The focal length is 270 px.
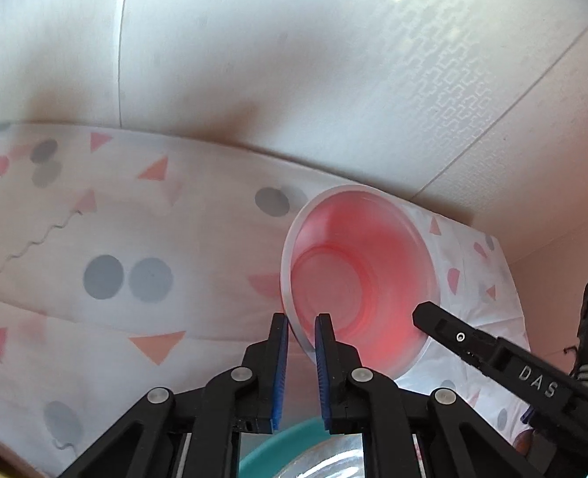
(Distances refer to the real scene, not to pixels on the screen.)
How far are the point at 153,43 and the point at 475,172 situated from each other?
416 mm

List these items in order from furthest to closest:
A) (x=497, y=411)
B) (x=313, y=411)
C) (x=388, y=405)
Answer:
(x=497, y=411), (x=313, y=411), (x=388, y=405)

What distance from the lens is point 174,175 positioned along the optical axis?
20.5 cm

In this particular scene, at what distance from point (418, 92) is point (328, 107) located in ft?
0.302

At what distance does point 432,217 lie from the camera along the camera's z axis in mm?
317

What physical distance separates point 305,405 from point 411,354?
0.078 meters

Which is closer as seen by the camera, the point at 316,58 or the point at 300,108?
the point at 316,58

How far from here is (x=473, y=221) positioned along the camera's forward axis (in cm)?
44.8

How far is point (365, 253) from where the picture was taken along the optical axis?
7.72 inches

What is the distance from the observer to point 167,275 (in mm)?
167

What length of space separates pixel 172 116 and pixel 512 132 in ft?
1.314

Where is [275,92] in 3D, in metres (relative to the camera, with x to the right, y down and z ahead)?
(-0.017, -0.129, 0.215)

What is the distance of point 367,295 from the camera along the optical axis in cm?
19.7

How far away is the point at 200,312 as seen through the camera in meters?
0.164

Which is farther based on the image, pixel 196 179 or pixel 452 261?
pixel 452 261

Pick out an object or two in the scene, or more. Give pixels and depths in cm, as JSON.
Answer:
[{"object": "patterned tablecloth", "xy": [126, 295], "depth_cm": 14.9}, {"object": "pink bowl", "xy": [360, 282], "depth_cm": 20.1}]

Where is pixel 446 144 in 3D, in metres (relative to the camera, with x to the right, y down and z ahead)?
(0.184, -0.117, 0.279)

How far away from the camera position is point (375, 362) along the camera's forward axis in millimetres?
158
